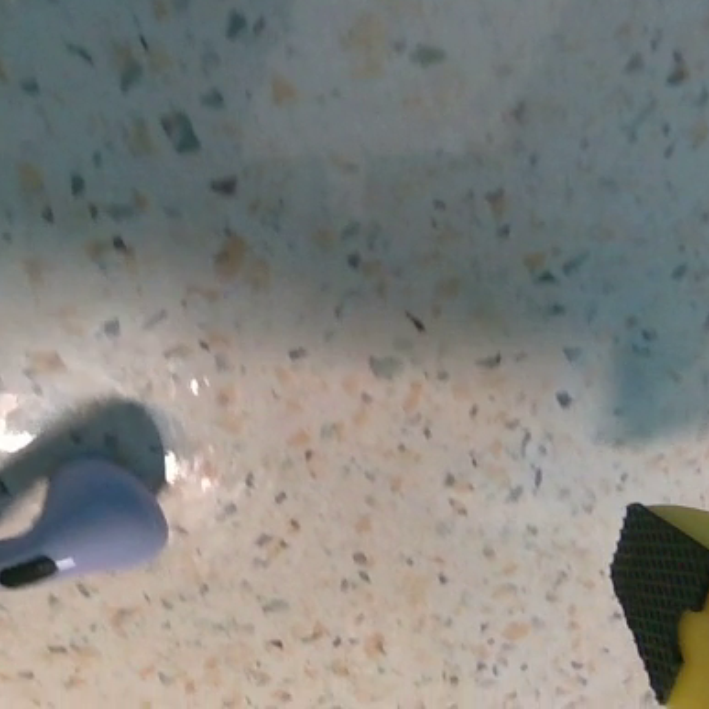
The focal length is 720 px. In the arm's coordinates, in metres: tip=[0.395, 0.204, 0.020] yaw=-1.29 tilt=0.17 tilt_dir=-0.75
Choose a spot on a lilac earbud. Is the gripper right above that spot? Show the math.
Lilac earbud: at (61, 523)
Going straight down, the gripper lands at: (257, 504)
Error right in the image ≈ -0.025 m
Error up in the image ≈ 0.006 m, after correcting for the viewing angle (in raw pixels, the point is below the landing spot)
Image right, in the arm's axes = (cos(yaw), sin(yaw)) = (cos(-1.29), sin(-1.29)) = (0.277, -0.961)
Image up, in the arm's axes = (-sin(yaw), cos(yaw)) = (0.961, 0.277)
Move = error right · image right + error up · image up = -0.025 · (0.277, -0.961) + 0.006 · (0.961, 0.277) = (-0.001, 0.026) m
Target = tip + move = (0.395, 0.204) + (-0.001, 0.026) = (0.394, 0.230) m
Distance to move = √((-0.001)² + 0.026²) = 0.026 m
Lined up (within 0.02 m)? 0.026 ≥ 0.02, so no
